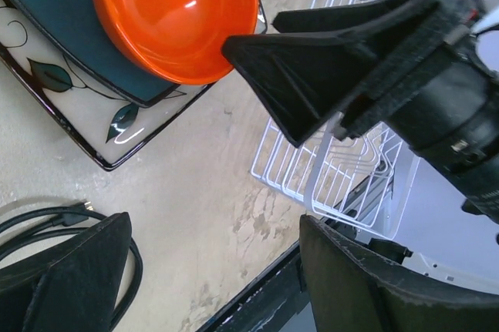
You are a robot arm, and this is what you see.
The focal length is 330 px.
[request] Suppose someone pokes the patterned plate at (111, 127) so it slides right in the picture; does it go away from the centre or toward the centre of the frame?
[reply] toward the centre
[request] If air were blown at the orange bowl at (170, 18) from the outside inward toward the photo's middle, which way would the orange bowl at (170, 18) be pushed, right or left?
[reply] right
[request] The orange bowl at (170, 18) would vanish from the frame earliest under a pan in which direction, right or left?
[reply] right
